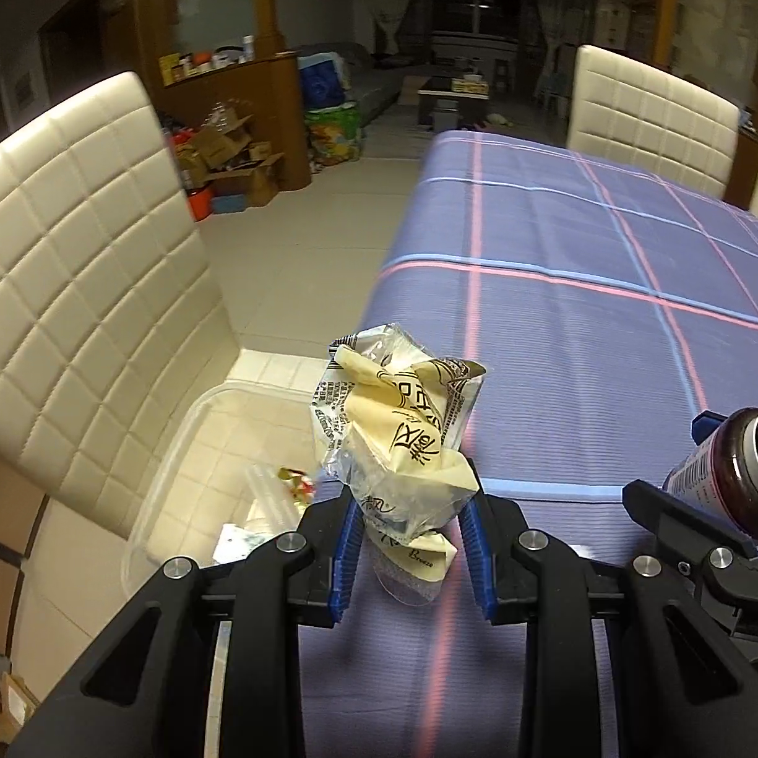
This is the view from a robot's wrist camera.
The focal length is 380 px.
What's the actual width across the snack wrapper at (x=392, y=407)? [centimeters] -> roughly 4.7 cm
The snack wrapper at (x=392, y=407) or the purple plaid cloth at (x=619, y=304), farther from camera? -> the purple plaid cloth
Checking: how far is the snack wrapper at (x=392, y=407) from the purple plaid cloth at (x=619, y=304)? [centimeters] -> roughly 22.7 cm
